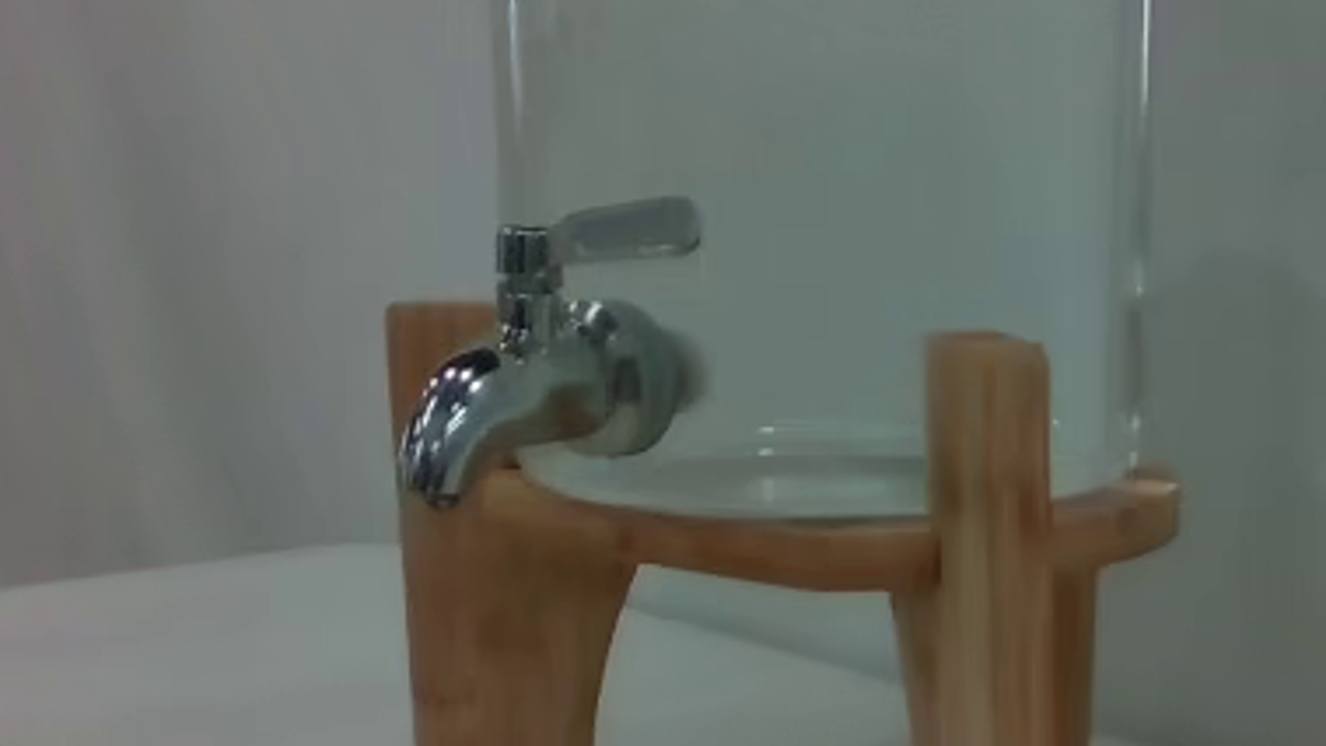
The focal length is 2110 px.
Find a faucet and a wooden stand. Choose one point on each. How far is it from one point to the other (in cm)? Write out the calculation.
Faucet: pixel (544, 355), depth ≈ 43.4 cm
Wooden stand: pixel (988, 674), depth ≈ 42.7 cm
Difference in the image plane ≈ 11.2 cm
Depth difference = 43.4 - 42.7 = 0.7 cm
Straight-line distance = √(difference in the image plane² + depth difference²) = √(11.2² + 0.7²) = 11.2 cm
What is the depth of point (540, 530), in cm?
48.3
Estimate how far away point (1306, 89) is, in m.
0.574
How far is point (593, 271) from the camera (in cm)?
44.5
